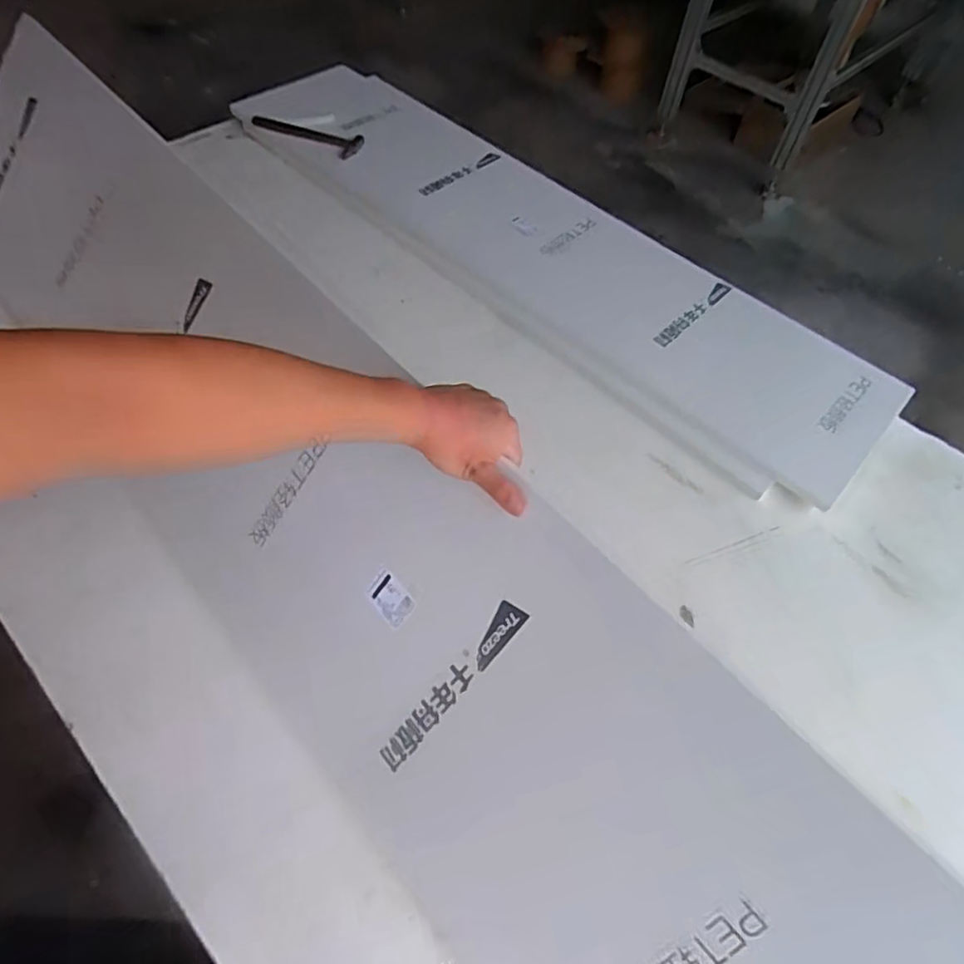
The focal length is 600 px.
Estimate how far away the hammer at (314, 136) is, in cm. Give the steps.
Opposite edges: (251, 123), (363, 144)
Real size across the view ≈ 23.6 cm
Size in pixels = sqrt((363 - 251)^2 + (144 - 123)^2) = 114 px
Depth = focal length * real size / size in pixels = 600 * 23.6 / 114 = 124.2 cm
